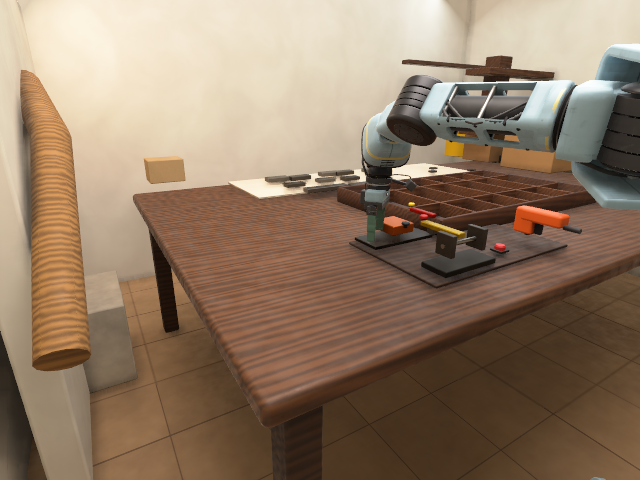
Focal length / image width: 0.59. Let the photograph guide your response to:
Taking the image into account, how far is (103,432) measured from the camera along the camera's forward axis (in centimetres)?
137.2

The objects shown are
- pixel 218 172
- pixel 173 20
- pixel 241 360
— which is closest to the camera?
pixel 241 360

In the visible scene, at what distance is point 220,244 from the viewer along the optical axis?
1134 millimetres

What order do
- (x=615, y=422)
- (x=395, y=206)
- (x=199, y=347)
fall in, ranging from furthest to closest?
1. (x=199, y=347)
2. (x=615, y=422)
3. (x=395, y=206)

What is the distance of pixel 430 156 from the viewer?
3.67 meters

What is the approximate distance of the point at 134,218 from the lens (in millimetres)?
2472

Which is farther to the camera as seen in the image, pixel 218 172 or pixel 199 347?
pixel 218 172

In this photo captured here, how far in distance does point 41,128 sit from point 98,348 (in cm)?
87.3

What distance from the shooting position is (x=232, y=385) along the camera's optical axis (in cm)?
160.5

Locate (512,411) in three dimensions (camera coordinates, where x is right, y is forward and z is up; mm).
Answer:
(743, 1475, -662)

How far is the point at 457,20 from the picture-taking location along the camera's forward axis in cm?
336.6

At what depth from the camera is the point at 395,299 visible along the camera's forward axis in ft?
2.67

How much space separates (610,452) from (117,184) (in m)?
2.70

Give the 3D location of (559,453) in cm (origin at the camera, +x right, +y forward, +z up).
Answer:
(81.3, 129.7, -72.4)

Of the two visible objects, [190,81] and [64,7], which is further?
[190,81]

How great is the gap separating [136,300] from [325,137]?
1794 mm

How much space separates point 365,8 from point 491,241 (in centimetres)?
248.0

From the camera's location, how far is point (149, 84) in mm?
2301

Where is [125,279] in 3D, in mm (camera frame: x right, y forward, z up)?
(-1298, 2551, -264)

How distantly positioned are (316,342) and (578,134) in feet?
1.61

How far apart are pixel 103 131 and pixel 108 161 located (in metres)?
0.17

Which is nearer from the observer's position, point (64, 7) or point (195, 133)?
point (64, 7)

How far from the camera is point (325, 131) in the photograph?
300.7 centimetres
